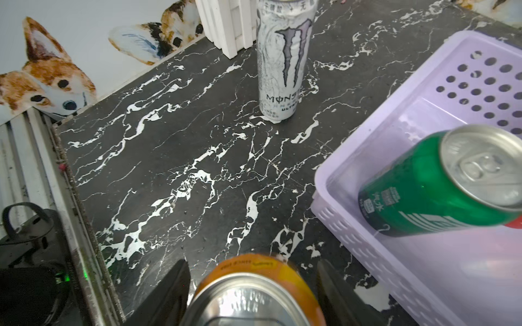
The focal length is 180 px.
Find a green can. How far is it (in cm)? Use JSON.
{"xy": [450, 186], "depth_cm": 11.4}
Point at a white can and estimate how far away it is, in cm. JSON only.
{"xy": [285, 17], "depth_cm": 15.7}
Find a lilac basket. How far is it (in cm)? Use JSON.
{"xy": [452, 275], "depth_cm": 18.7}
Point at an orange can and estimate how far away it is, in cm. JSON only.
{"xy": [252, 291], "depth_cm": 7.1}
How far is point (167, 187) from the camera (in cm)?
25.3
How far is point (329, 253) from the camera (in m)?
0.205
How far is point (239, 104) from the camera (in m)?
0.301
